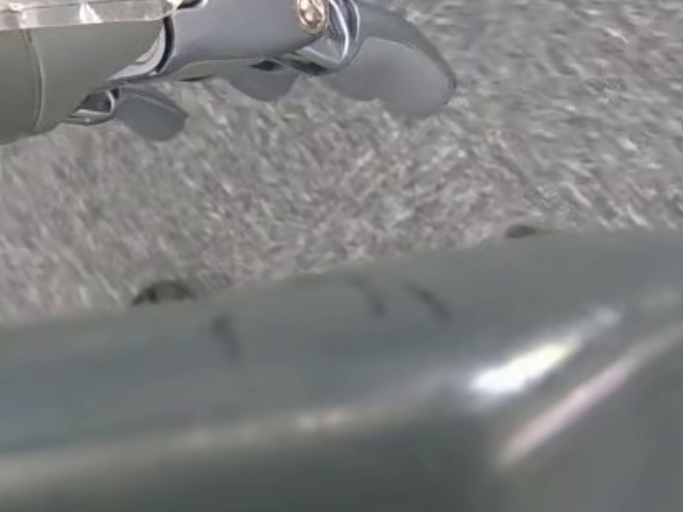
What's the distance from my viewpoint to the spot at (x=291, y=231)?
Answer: roughly 287 millimeters
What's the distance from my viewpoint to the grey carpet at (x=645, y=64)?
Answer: roughly 253 millimeters
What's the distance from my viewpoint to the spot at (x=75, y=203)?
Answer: roughly 308 millimeters
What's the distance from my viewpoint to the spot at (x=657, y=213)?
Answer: roughly 258 millimeters
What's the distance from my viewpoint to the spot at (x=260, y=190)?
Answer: roughly 288 millimeters
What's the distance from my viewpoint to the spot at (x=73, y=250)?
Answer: roughly 310 millimeters
